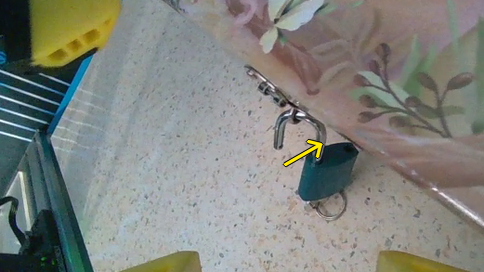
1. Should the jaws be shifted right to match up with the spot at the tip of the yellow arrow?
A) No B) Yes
B) Yes
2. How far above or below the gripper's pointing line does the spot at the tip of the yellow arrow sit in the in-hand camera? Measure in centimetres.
0.1cm up.
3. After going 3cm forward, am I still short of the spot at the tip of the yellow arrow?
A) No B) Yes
B) Yes
